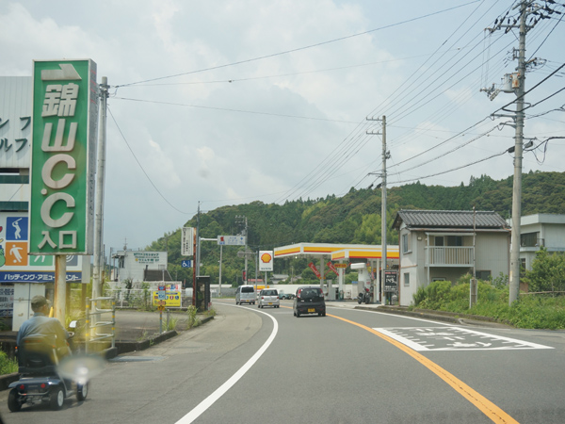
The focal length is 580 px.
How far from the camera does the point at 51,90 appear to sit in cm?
1307

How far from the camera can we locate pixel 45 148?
12.7m

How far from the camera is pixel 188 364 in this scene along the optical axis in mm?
12320

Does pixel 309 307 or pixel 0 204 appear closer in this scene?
pixel 0 204

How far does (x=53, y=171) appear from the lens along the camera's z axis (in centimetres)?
1273

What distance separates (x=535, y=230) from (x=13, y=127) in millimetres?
48044

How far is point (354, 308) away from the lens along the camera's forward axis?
139 ft

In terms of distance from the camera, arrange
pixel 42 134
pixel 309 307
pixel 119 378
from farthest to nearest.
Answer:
pixel 309 307, pixel 42 134, pixel 119 378

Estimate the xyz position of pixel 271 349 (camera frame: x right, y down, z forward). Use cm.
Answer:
(-28, 351, 1478)

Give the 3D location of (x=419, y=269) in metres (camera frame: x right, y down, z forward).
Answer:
(9.39, 3.97, 39.56)

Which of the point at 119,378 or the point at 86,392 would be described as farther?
the point at 119,378

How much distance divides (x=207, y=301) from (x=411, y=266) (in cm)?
1448

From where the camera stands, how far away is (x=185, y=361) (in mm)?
12883

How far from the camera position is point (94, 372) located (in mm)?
11281

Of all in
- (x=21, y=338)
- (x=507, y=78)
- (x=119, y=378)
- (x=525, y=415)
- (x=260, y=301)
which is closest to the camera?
(x=525, y=415)

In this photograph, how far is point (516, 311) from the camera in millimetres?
21859

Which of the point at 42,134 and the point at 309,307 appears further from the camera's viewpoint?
the point at 309,307

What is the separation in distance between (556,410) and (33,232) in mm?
10644

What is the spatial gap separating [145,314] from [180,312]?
2996 millimetres

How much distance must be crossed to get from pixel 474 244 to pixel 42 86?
30.7 m

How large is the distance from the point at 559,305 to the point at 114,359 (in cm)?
1703

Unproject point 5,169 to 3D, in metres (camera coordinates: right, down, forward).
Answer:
(-10.59, -1.64, 22.05)

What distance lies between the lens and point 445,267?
40344 millimetres
